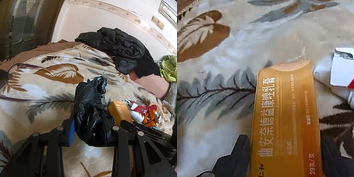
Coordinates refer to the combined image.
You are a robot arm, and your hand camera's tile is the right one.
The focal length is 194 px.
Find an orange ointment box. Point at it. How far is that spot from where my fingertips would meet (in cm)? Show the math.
Where the fingertips would meet: pixel (285, 143), depth ~ 12.9 cm
Orange ointment box: pixel (284, 124), depth ~ 12.6 cm
Ahead = object depth - fingertip depth = 12.6 - 12.9 = -0.3 cm
Right of the fingertips ~ -0.1 cm
Down from the fingertips ~ -1.4 cm
Distance = sqrt(ahead**2 + right**2 + down**2) = sqrt((-0.3)**2 + (-0.1)**2 + (-1.4)**2) = 1.4 cm
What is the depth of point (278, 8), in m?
0.28
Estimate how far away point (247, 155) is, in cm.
10.6
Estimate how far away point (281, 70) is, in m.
0.16
